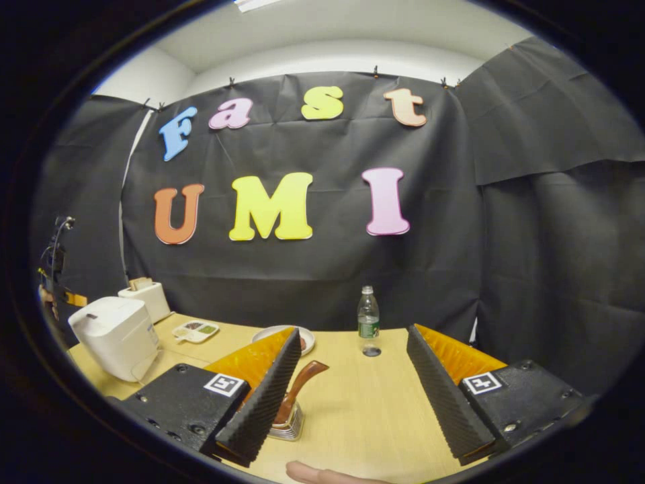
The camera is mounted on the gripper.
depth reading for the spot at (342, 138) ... 0.86 m.
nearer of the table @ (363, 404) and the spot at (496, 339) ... The table @ (363, 404).
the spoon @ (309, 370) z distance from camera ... 0.29 m.
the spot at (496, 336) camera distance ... 0.58 m.
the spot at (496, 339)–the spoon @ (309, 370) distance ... 0.80 m.
